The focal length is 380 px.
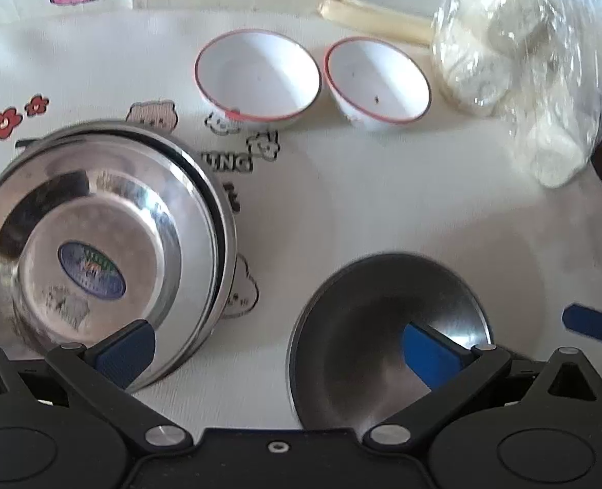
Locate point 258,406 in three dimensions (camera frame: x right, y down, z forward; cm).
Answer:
(-2.4, 9.5, 21.0)

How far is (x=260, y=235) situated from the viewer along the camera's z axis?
0.243 m

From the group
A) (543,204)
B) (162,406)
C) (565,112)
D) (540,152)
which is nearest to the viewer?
(162,406)

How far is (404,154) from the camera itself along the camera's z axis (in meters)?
0.292

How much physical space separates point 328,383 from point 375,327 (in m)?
0.039

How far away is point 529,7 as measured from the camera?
0.210m

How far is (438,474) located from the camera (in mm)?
50

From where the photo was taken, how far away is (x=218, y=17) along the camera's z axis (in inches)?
11.54

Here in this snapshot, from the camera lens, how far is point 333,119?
0.286m

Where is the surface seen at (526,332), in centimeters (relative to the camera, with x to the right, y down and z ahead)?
(18.7, 7.3, 27.1)

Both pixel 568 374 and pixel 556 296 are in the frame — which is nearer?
pixel 568 374

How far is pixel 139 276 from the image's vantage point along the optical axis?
0.208m

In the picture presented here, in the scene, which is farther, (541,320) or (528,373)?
(541,320)

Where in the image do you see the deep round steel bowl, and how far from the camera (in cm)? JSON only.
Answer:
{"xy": [382, 331], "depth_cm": 19.7}

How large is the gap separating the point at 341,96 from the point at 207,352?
7.44 inches

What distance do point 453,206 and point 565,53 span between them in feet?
0.530

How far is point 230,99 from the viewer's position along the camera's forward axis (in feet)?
0.860

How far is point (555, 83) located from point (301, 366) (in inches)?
11.45

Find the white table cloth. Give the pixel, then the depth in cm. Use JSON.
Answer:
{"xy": [377, 207], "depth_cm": 27.1}
